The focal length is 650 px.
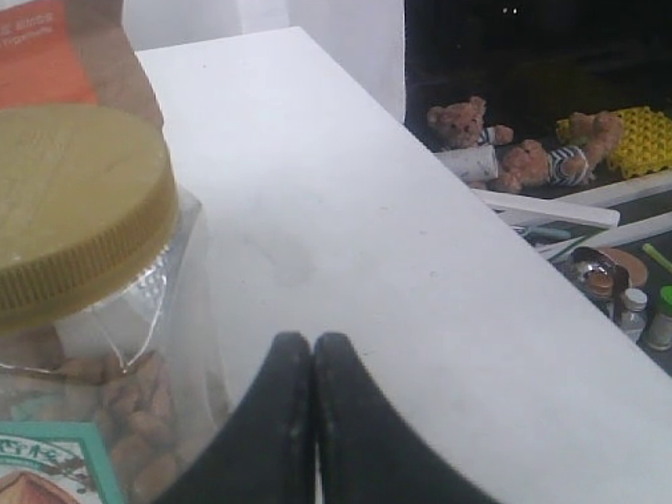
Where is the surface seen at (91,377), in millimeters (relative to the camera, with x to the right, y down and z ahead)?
(-66, 34, 177)

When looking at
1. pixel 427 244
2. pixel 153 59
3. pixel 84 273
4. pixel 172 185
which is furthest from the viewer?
pixel 153 59

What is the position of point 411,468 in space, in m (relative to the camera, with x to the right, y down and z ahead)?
(0.008, 0.024, 0.077)

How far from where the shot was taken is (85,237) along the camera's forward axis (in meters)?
0.160

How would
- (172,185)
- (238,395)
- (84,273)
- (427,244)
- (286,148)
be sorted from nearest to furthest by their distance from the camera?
(84,273) < (172,185) < (238,395) < (427,244) < (286,148)

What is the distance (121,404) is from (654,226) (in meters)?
1.321

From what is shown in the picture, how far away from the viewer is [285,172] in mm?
487

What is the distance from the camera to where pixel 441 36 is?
2.560 meters

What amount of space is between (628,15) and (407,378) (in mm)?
2448

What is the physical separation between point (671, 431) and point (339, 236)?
206 millimetres

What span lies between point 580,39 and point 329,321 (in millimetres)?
2478

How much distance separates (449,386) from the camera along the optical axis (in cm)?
32.8

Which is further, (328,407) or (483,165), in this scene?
(483,165)

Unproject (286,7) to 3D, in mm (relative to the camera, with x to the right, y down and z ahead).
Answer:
(-60, -302, 792)

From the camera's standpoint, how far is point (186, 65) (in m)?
0.653

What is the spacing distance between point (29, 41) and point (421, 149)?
312mm

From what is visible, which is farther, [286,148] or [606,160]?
[606,160]

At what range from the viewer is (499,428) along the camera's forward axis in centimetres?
30.9

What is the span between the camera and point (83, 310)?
0.561 ft

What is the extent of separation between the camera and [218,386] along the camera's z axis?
0.327 meters

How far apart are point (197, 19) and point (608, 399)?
632mm

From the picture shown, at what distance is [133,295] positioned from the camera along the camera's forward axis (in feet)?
0.592

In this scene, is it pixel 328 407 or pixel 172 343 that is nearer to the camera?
pixel 328 407
